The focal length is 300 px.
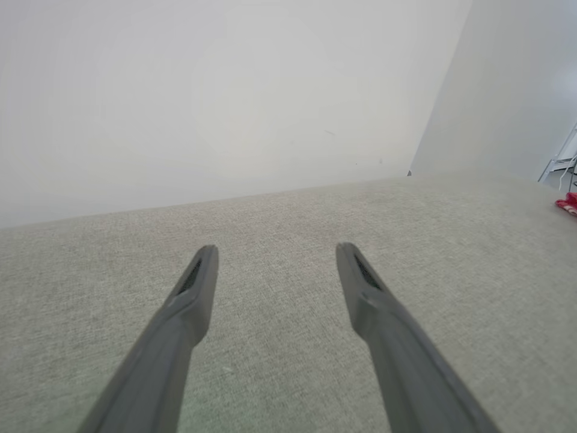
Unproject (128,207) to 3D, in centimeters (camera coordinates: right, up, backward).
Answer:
(-22.4, 1.4, -40.7)

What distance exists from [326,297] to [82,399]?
0.428 feet

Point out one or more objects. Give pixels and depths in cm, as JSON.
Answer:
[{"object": "white wall", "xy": [166, 89], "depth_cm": 36.0}]

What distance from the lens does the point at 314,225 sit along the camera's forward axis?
10.14 inches

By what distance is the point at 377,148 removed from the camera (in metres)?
0.618

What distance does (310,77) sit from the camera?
45.3 centimetres

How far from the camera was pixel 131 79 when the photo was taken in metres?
0.334

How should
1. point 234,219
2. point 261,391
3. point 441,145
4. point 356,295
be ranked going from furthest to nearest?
point 441,145, point 234,219, point 261,391, point 356,295

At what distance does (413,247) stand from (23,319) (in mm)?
261

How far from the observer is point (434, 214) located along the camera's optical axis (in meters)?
0.302

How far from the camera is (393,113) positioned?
0.589 metres

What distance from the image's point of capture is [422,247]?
244 mm

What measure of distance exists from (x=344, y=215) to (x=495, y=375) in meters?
0.162

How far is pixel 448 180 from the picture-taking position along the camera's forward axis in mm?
414

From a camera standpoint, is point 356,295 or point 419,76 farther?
point 419,76

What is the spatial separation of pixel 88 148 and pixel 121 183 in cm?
5.9

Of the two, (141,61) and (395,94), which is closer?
(141,61)

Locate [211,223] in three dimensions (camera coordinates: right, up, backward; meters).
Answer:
(-0.065, -0.005, -0.248)
